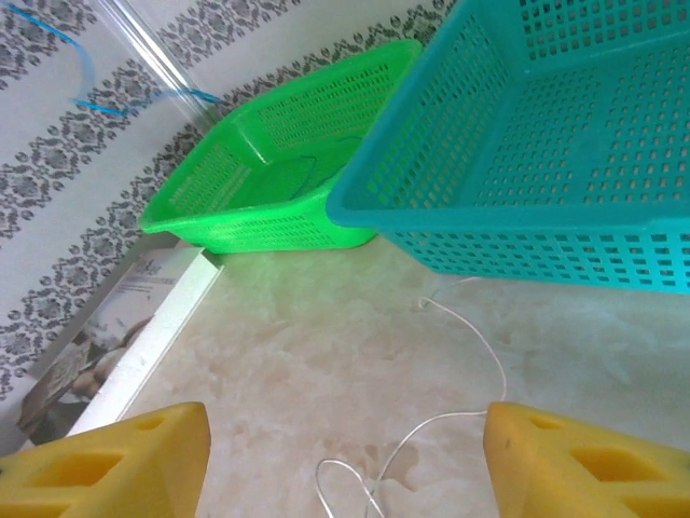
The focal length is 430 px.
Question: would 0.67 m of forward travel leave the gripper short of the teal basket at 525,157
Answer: No.

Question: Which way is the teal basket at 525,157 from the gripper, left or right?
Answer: Right, no doubt.

